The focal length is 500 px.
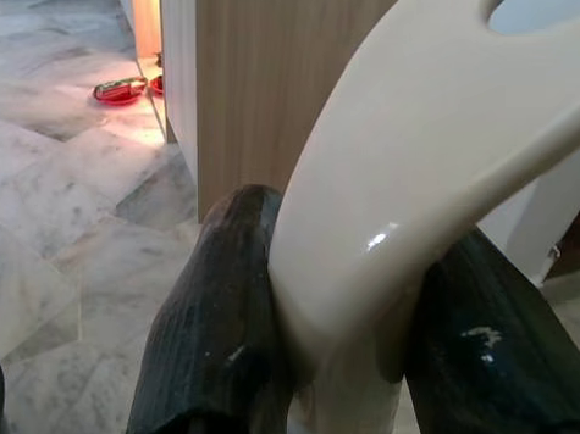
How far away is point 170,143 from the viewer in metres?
1.385

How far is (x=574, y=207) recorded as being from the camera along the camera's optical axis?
2.902ft

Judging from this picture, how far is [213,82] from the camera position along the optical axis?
942mm

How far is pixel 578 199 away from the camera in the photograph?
2.849ft

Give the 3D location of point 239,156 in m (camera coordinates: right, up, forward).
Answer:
(-0.110, 0.134, 1.069)

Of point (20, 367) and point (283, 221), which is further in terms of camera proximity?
point (20, 367)

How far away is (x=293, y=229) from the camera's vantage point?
61mm

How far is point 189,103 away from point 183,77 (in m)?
0.077

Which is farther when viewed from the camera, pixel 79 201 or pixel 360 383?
pixel 79 201

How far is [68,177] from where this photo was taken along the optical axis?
1.223m

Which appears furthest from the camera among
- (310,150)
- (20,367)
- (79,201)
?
(79,201)

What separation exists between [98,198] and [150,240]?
207 millimetres

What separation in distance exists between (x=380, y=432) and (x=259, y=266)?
49mm

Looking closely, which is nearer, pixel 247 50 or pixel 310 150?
pixel 310 150

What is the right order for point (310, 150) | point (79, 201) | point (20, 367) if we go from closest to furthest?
1. point (310, 150)
2. point (20, 367)
3. point (79, 201)

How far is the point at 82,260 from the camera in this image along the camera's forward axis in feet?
3.323

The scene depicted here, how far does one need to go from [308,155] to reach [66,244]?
1.097m

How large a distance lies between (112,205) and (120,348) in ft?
1.320

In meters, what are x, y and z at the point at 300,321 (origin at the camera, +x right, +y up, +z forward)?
(0.001, -0.013, 0.061)

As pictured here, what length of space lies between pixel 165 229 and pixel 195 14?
0.482 metres

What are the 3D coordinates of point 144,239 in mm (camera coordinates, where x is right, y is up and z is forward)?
(-324, -49, 1082)

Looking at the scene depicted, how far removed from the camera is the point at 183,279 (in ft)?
0.214

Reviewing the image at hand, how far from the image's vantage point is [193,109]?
101.3cm
